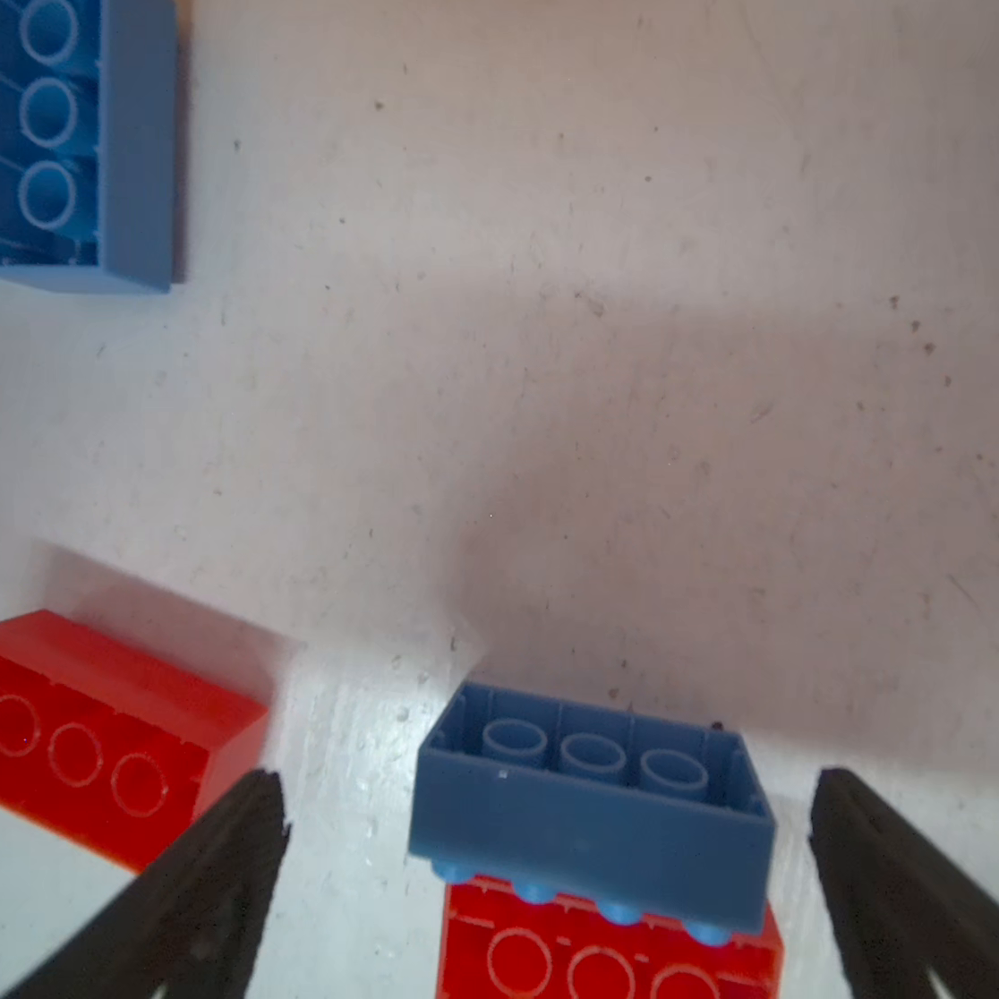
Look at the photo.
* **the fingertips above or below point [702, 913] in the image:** Above
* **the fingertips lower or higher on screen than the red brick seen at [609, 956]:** Higher
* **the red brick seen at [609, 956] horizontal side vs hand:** Right
